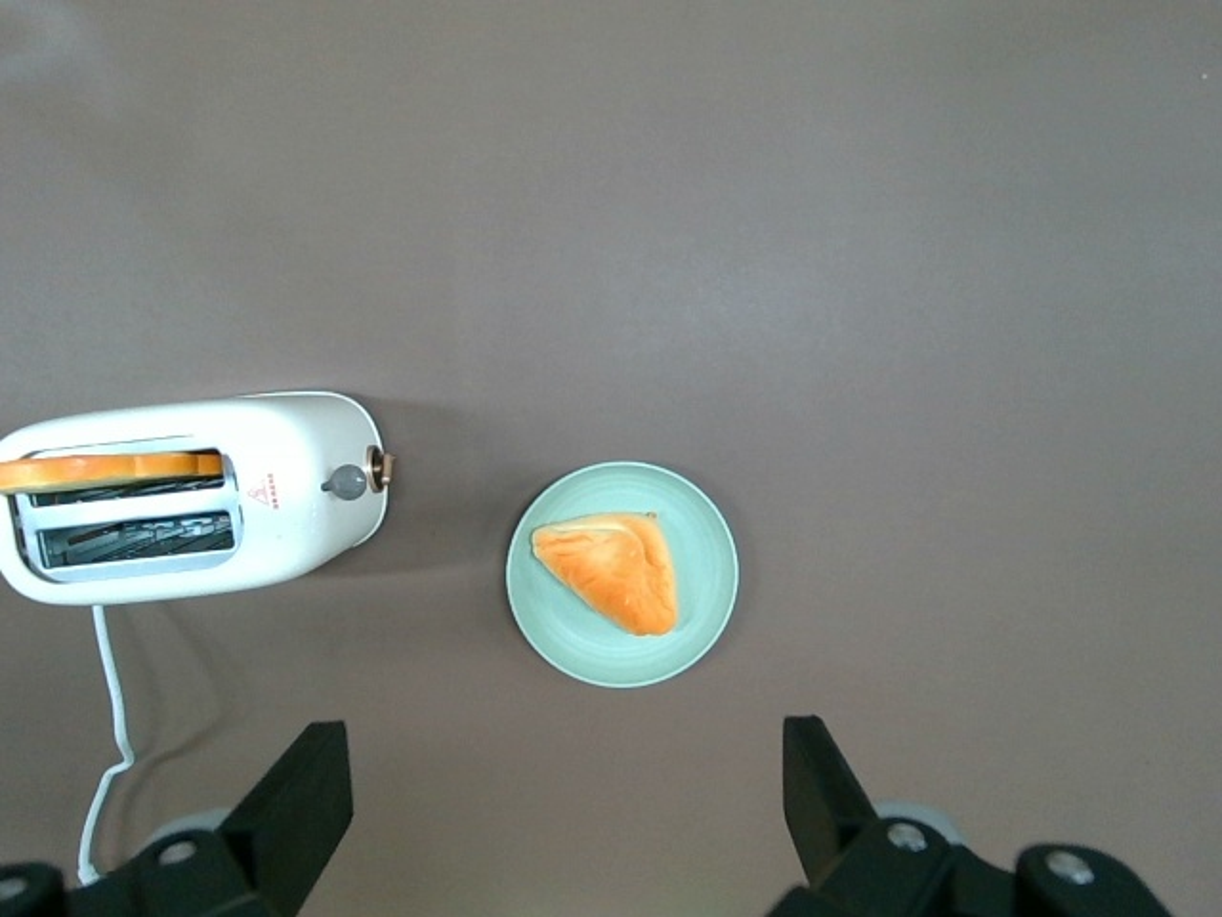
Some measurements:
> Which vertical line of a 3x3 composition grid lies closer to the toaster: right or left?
left
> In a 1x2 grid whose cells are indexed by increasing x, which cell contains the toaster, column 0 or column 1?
column 0
